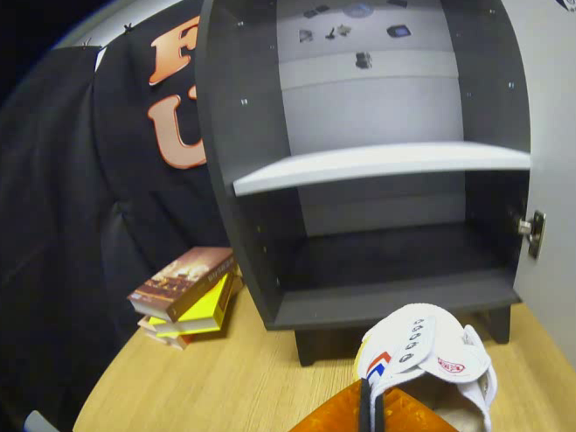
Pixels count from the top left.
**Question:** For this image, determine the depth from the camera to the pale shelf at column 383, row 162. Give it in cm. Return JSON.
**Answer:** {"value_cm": 27.4}

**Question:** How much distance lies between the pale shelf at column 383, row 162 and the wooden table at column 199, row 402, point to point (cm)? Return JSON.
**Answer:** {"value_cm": 47.5}

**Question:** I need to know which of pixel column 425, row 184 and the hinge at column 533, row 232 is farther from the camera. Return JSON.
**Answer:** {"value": "pixel column 425, row 184"}

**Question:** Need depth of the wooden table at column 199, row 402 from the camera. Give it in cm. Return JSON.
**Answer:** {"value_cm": 35.7}

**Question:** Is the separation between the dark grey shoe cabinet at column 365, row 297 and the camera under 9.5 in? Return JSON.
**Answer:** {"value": false}

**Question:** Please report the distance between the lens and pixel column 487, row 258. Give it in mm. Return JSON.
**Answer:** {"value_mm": 359}

